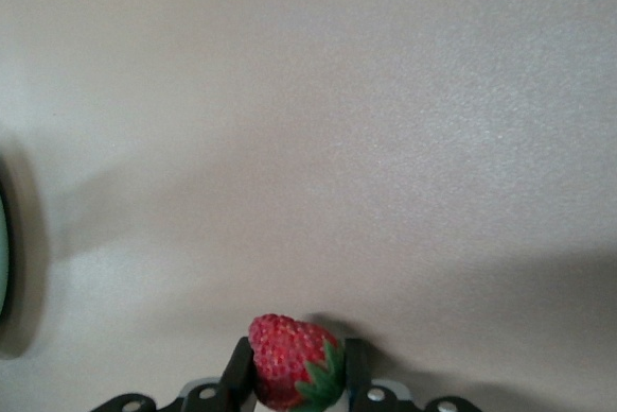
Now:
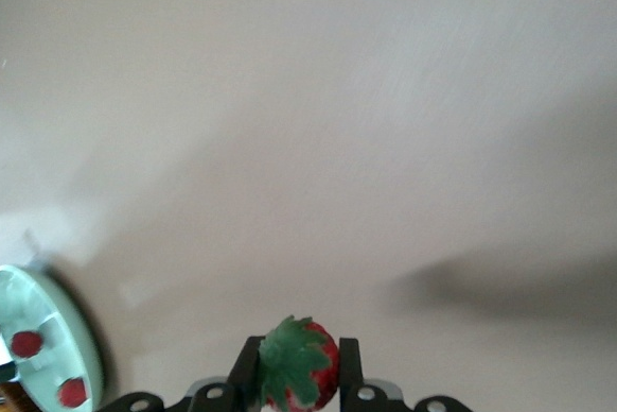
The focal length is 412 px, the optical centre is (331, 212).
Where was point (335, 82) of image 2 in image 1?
out of view
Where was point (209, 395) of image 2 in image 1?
on the gripper
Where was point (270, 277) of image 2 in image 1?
[299, 146]
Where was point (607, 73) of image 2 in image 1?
out of view
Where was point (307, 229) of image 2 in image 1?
[394, 56]
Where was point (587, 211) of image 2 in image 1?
out of view
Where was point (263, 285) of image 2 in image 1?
[282, 159]
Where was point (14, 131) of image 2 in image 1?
out of view
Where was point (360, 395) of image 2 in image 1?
on the gripper
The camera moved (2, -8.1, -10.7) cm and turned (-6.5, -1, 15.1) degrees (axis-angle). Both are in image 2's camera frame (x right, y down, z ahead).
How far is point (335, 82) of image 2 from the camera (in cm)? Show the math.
In image 1: out of view, so can't triangulate
Depth by eye ≈ 20.4 cm
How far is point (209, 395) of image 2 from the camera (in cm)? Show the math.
In image 1: it moves with the camera, so can't triangulate
Depth by eye ≈ 11.5 cm
